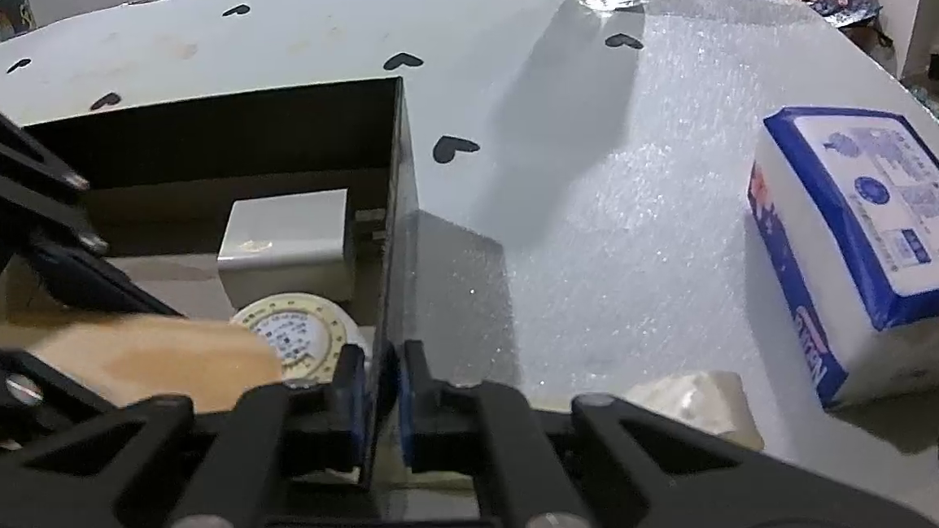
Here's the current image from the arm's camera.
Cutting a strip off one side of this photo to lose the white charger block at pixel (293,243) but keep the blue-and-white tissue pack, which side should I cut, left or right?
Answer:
left
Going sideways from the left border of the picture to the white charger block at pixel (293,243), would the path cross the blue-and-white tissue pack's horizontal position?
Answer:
no
